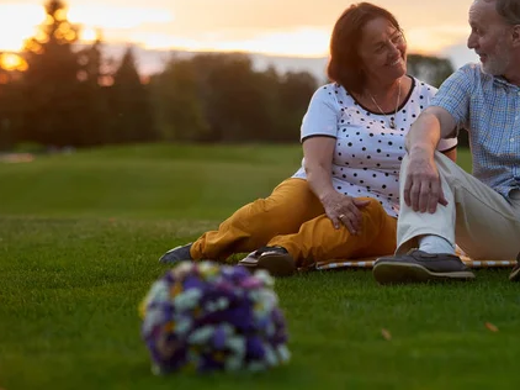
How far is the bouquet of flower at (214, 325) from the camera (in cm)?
252.7
